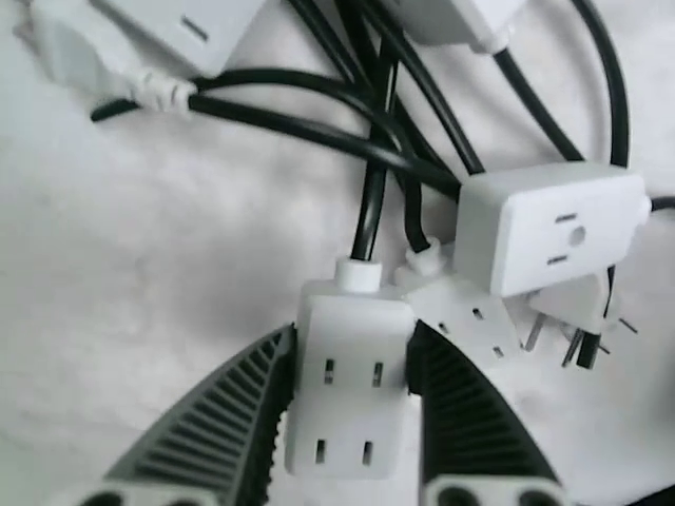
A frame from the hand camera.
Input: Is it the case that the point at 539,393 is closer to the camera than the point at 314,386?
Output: No.
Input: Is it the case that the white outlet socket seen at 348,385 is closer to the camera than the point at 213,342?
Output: Yes.
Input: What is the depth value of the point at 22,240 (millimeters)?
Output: Its depth is about 143 millimeters.
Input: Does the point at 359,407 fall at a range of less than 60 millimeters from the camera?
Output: No.
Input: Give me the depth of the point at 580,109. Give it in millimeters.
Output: Roughly 125 millimeters from the viewpoint.
